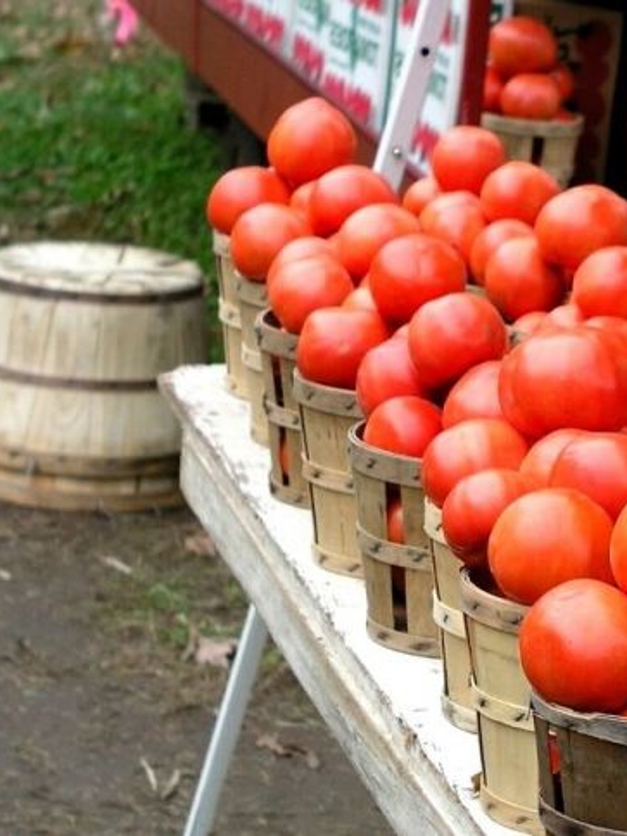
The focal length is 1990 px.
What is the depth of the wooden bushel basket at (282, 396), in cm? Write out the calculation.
Edge pixels: (273, 314), (288, 503)
Physical size ≈ 29.2 cm
Size in pixels = √((288 - 273)² + (503 - 314)²) = 190 px
Distance = focal length · physical size / size in pixels = 1990 · 29.2 / 190 = 305.8 cm
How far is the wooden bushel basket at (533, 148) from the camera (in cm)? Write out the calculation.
Edge pixels: (481, 125), (583, 125)
Physical size ≈ 23.6 cm
Size in pixels = 583 - 481 = 102 px
Distance = focal length · physical size / size in pixels = 1990 · 23.6 / 102 = 460.4 cm
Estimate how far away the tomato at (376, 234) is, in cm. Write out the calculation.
Edge pixels: (342, 263), (405, 209)
Physical size ≈ 13.2 cm
Size in pixels = √((405 - 342)² + (263 - 209)²) = 83 px
Distance = focal length · physical size / size in pixels = 1990 · 13.2 / 83 = 316.5 cm
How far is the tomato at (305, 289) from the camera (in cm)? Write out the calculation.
Edge pixels: (272, 313), (342, 265)
Physical size ≈ 13.0 cm
Size in pixels = √((342 - 272)² + (313 - 265)²) = 85 px
Distance = focal length · physical size / size in pixels = 1990 · 13.0 / 85 = 304.4 cm
